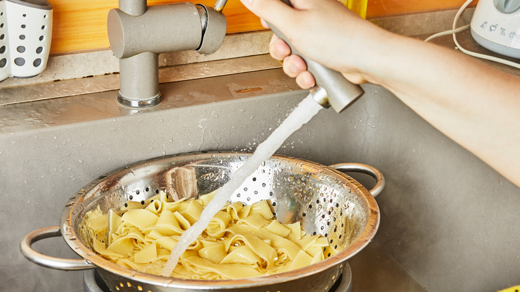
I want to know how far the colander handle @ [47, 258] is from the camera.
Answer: 0.713m from the camera.
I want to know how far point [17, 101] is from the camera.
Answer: 0.893m from the camera.
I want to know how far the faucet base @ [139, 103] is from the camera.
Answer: 0.900m from the camera.
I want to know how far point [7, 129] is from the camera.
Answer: 0.830m from the camera.
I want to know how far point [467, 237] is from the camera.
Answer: 0.910m from the camera.
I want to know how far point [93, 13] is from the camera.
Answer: 0.935m from the camera.
